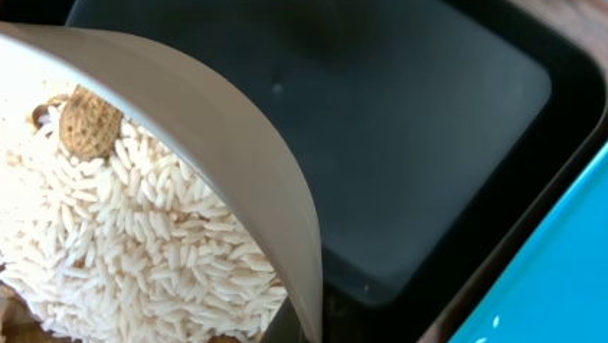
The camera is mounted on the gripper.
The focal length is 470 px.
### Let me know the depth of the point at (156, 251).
4.3 in

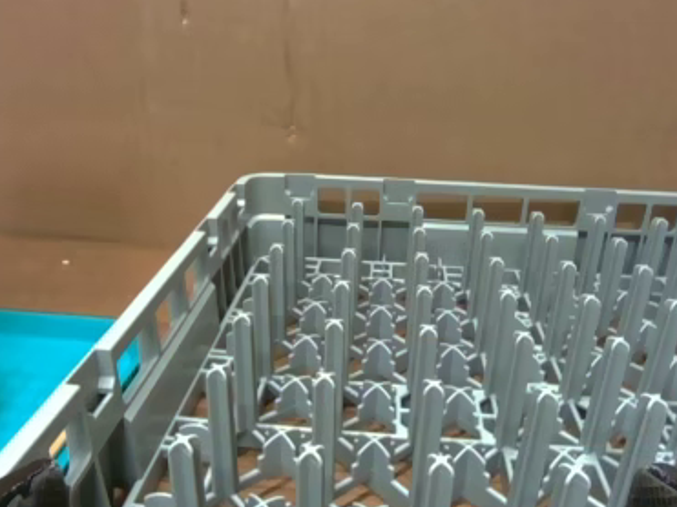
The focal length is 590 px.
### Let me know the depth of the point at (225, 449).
12.5 in

